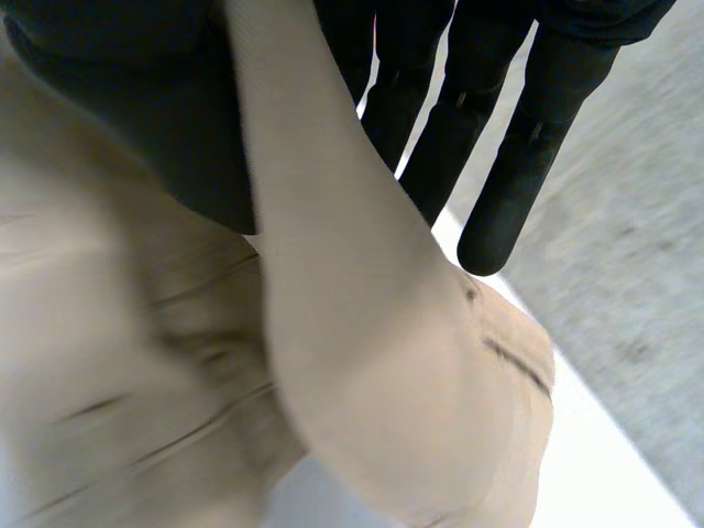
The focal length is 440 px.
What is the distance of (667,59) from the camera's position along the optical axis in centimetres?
47.5

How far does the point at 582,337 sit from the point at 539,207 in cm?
17.0

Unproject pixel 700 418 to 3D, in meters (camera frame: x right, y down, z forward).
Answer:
(0.372, 0.167, 0.454)

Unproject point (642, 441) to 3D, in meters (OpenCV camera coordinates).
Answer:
(0.333, 0.205, 0.485)

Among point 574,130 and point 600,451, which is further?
point 574,130

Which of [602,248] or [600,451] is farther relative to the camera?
[602,248]

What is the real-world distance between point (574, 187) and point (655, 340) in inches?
7.79

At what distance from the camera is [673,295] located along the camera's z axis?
1.538ft

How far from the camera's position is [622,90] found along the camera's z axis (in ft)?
1.65

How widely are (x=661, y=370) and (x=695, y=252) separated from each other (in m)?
0.13

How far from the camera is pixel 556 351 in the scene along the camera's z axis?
0.54 meters

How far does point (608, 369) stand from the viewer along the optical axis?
0.51m

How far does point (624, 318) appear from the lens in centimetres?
49.8

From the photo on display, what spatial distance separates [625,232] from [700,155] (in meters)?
0.10

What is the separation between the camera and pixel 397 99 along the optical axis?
0.13m

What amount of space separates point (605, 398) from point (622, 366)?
4.4 centimetres

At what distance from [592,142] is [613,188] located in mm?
62

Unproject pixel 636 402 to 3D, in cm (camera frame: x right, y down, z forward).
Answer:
(32.9, 16.2, 48.9)

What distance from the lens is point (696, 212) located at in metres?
0.46

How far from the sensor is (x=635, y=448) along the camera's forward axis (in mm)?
489
